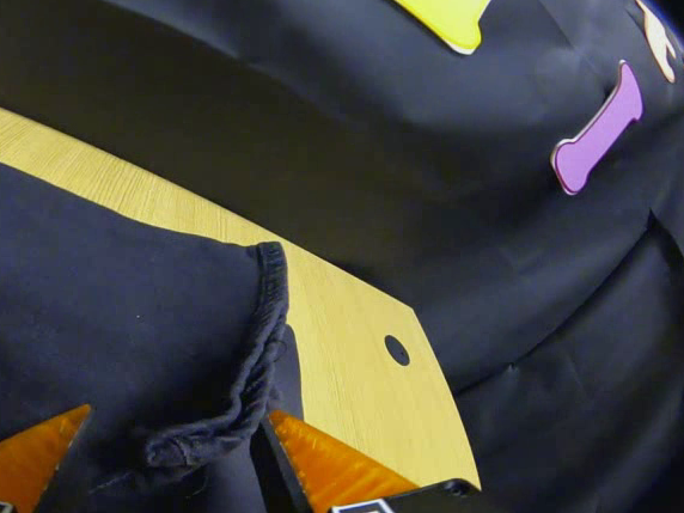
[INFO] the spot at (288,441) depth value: 12 cm
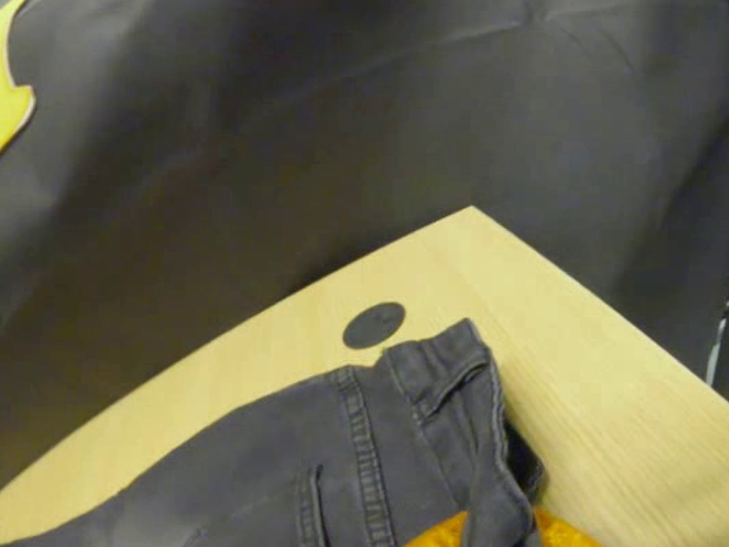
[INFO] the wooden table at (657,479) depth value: 11 cm
